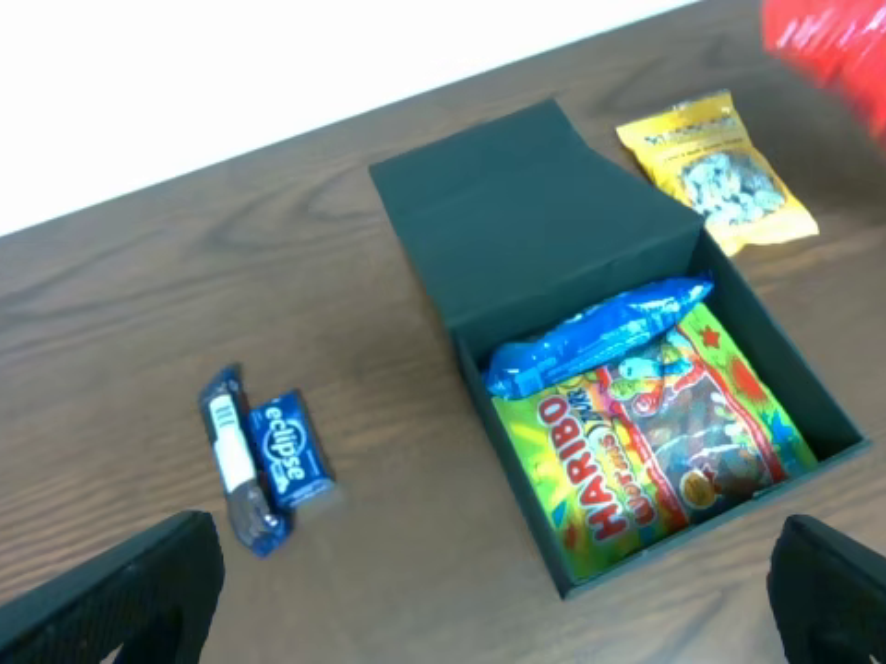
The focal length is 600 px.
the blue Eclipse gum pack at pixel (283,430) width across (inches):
1.6
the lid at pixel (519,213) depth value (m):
0.507
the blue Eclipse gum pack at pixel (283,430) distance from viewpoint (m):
0.438
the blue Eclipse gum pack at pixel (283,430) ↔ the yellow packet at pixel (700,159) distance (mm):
411
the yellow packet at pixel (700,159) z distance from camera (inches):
20.6
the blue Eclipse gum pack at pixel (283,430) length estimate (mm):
79
